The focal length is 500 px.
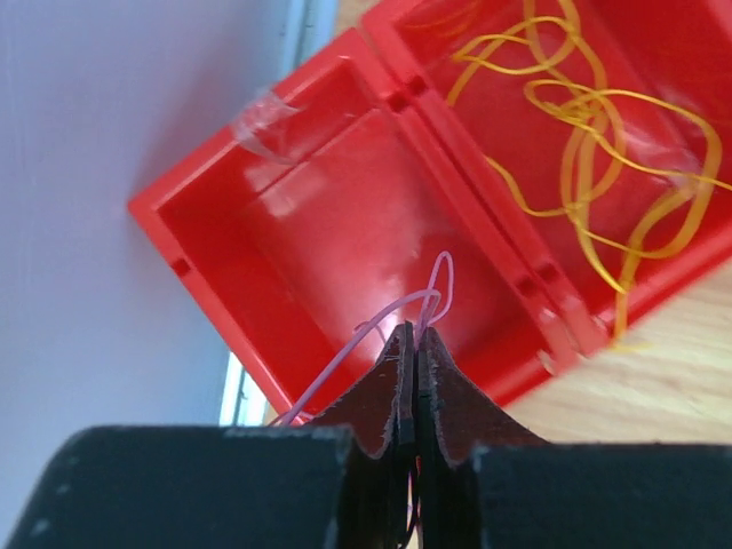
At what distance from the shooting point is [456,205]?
19.6cm

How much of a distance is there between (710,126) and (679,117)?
0.02 m

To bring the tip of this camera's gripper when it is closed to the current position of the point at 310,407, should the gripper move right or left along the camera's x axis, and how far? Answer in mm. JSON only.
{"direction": "left", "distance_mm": 39}

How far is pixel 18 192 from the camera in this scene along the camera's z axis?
16.5cm

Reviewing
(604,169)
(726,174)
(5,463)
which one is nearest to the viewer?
(5,463)

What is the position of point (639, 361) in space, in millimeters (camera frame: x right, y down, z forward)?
(153, 49, 260)

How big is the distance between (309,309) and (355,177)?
78 mm

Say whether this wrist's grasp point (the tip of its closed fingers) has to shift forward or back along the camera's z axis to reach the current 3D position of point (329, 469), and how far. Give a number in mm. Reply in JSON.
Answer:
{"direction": "back", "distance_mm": 116}

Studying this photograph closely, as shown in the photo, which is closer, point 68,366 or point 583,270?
point 68,366

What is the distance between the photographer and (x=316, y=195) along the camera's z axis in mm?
279

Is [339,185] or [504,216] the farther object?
[339,185]

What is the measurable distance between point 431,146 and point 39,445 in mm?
188

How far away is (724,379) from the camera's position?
0.25 meters

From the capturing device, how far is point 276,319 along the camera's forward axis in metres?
0.25

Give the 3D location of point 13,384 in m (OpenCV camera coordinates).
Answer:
(-0.119, 0.038, 0.180)

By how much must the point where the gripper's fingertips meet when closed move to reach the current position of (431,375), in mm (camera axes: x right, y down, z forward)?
(-2, 2, -48)

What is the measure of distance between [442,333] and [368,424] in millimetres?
201

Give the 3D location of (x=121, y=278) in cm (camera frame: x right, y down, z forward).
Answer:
(-10.4, 0.2, 22.5)

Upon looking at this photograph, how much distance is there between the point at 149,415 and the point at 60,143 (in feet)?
0.50

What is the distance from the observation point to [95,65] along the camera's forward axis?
18.3 cm

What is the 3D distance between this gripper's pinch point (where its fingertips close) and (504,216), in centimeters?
7.1

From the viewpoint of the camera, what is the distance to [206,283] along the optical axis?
0.710 feet

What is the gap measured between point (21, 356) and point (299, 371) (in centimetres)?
10.4

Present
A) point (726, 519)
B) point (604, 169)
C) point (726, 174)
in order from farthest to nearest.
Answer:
point (604, 169) → point (726, 174) → point (726, 519)

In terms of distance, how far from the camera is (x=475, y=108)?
257 millimetres

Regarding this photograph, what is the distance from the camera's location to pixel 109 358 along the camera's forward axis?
0.23 metres
